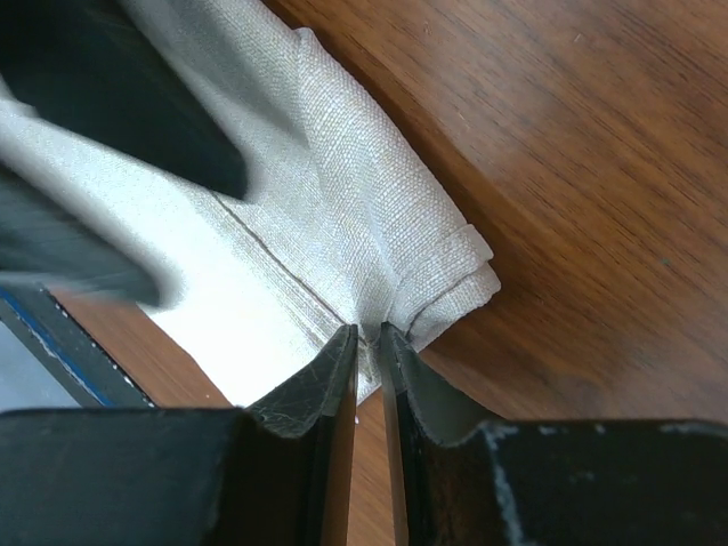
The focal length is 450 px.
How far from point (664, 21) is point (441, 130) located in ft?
0.164

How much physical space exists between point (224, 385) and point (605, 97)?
0.638ft

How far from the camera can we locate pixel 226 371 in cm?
21.1

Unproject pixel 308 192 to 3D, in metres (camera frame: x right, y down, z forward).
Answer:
(-0.017, -0.025, 0.141)

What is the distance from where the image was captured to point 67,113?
0.357 ft

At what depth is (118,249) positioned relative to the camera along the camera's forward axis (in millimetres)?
84

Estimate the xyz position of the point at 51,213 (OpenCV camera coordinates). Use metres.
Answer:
(-0.053, -0.010, 0.077)

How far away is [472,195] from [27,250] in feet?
0.326

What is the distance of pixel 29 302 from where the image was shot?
35.0 cm

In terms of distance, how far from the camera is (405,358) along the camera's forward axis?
110mm

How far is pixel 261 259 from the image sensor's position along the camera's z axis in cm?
16.6

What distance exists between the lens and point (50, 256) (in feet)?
0.276

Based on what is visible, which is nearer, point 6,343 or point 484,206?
point 484,206

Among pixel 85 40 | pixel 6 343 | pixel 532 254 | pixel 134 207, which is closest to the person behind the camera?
pixel 85 40

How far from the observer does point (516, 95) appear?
0.335ft

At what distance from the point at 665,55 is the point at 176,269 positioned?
0.185 metres

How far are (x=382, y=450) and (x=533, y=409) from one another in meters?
0.078

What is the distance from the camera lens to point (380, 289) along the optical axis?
138 mm

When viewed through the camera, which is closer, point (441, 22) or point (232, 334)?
point (441, 22)

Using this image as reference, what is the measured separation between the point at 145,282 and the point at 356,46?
0.260ft

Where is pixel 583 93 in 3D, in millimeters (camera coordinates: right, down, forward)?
(47, -38, 95)

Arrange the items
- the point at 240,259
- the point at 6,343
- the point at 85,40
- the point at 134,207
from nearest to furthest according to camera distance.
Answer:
the point at 85,40, the point at 240,259, the point at 134,207, the point at 6,343

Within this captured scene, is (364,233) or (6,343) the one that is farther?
(6,343)
